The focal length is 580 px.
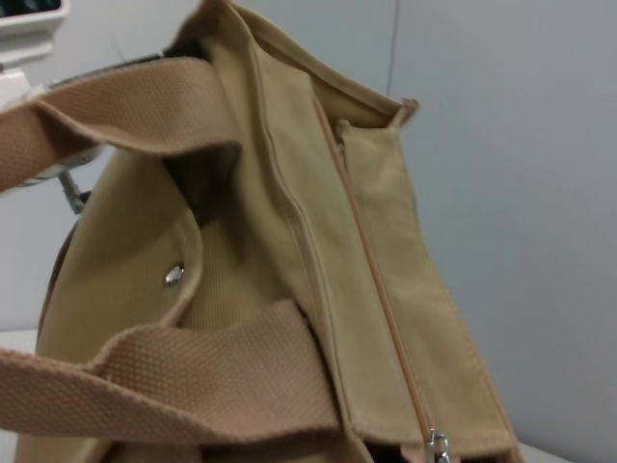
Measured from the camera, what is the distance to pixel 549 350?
0.618m

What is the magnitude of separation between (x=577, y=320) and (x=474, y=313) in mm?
113

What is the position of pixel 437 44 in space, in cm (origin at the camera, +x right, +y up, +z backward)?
(14.7, 22.7, -70.8)

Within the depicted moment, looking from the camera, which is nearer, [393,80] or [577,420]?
[577,420]

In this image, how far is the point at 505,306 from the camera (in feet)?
2.132

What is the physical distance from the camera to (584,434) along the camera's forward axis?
597mm

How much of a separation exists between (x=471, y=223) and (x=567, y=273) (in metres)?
0.118

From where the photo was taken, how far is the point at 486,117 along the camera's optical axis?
26.06 inches

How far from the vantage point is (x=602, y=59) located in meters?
0.577

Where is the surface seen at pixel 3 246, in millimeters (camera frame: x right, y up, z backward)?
(-435, -19, -823)

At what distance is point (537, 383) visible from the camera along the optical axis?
628 millimetres

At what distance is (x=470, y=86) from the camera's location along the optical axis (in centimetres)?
67.6

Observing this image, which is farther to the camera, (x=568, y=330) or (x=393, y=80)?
(x=393, y=80)

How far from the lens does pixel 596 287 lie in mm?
586

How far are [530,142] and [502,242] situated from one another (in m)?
0.112

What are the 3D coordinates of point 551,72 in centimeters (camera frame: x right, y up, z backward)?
(24.6, 16.6, -61.1)

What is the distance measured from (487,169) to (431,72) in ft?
0.470

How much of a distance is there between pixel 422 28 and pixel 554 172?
0.248 metres

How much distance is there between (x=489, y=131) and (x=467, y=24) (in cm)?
13.0

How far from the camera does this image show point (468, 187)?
2.227 feet
